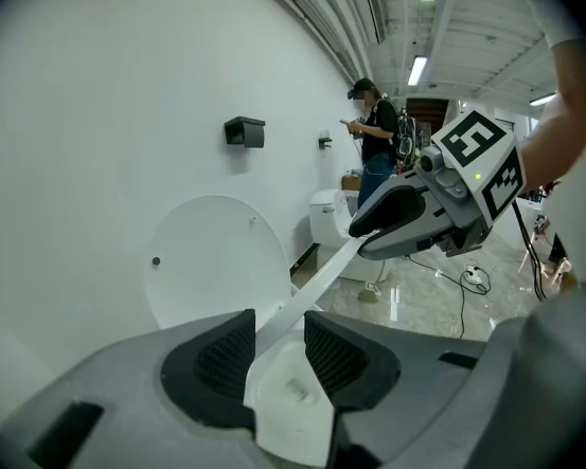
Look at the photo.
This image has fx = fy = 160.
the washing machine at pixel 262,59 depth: Not in frame
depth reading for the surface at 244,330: 78mm
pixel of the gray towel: Not in view
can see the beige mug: No
